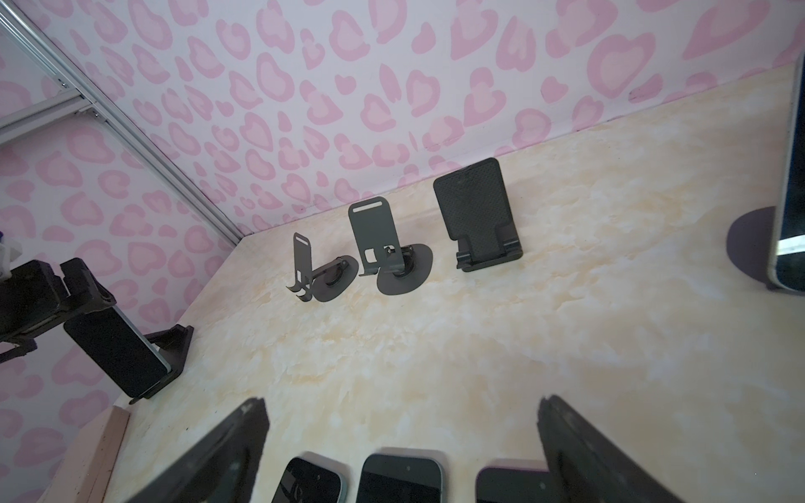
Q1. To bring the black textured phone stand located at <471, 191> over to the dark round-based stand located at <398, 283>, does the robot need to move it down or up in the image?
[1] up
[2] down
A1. 2

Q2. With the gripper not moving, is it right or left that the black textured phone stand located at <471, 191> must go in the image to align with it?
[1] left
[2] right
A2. 1

